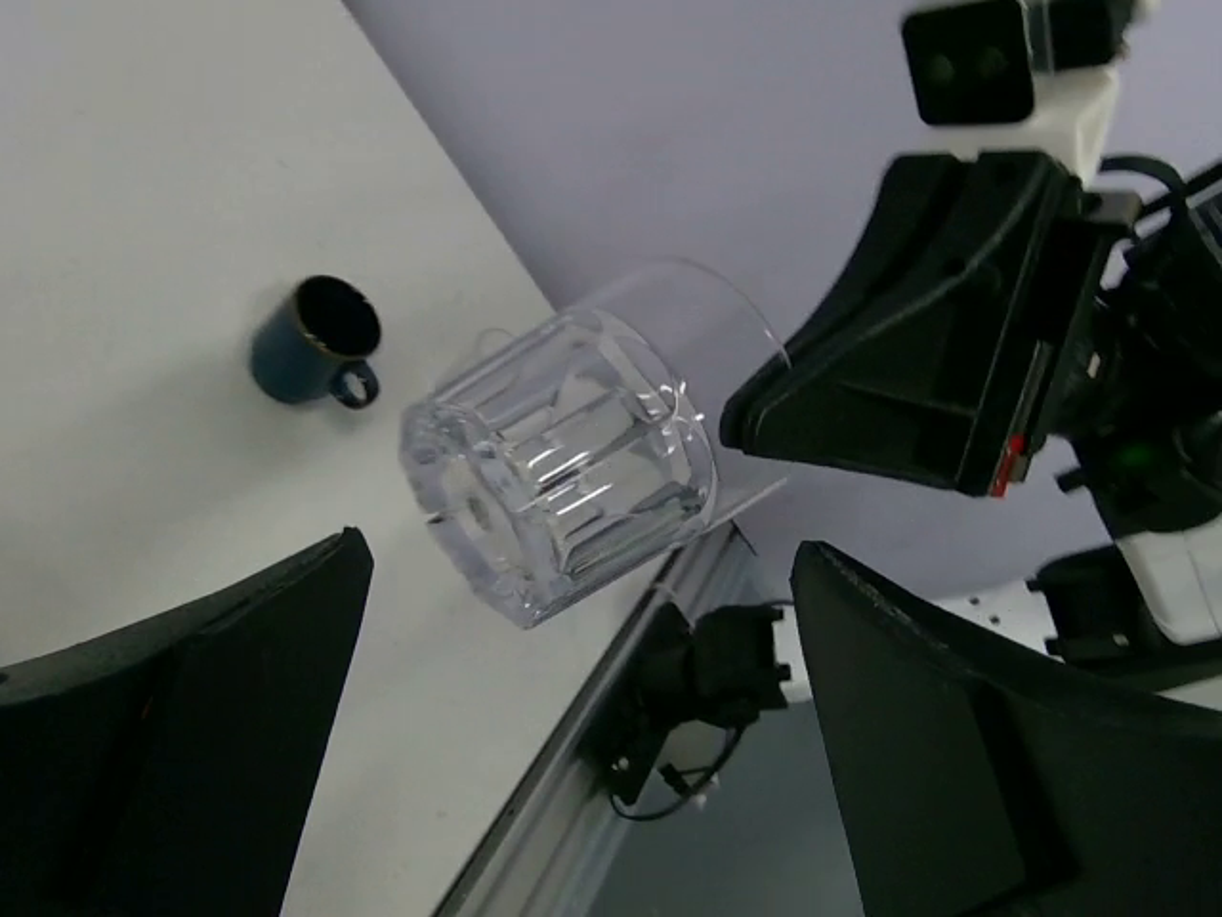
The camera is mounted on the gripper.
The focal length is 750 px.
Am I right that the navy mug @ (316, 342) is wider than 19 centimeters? no
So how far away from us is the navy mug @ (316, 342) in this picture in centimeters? about 46.4 centimeters
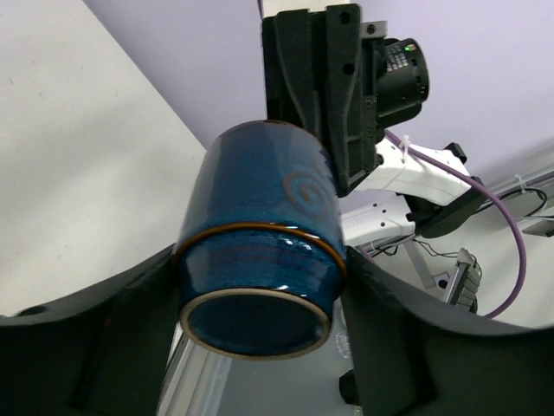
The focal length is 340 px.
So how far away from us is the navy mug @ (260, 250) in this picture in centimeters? about 10.1 centimeters
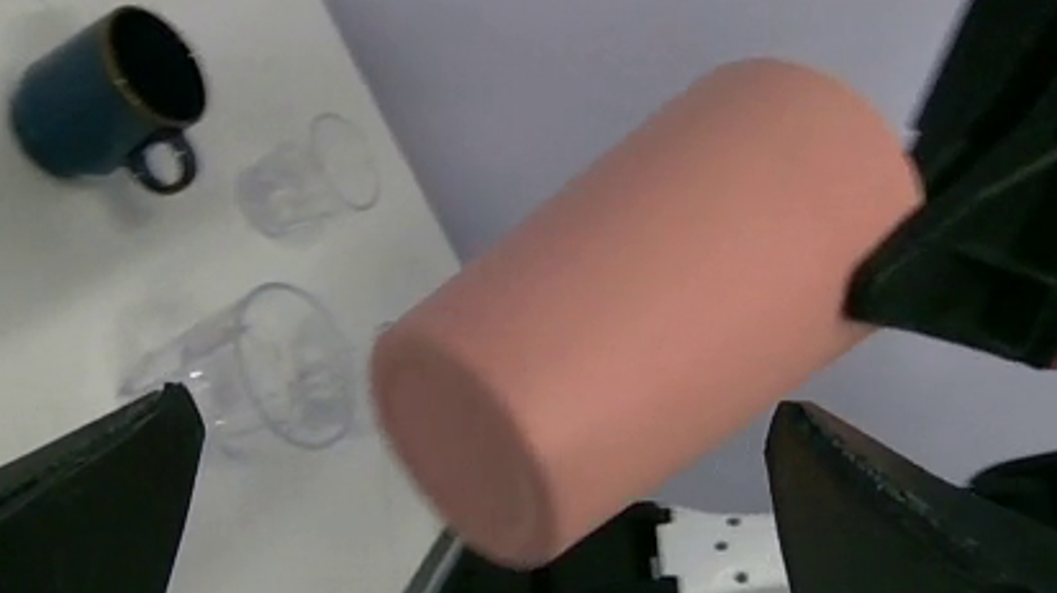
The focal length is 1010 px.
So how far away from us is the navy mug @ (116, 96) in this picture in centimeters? about 45.4 centimeters
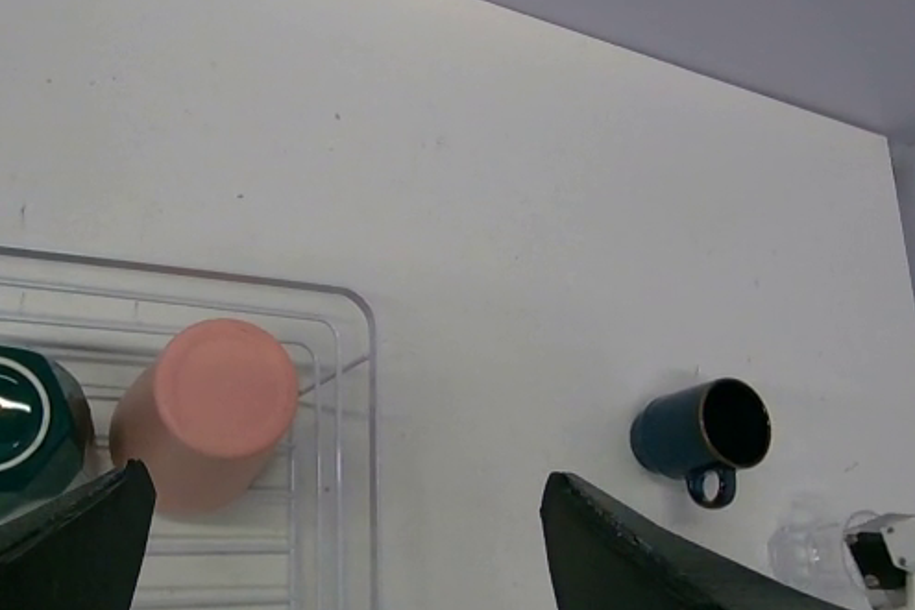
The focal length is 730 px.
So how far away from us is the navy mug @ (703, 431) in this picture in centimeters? about 47.8 centimeters
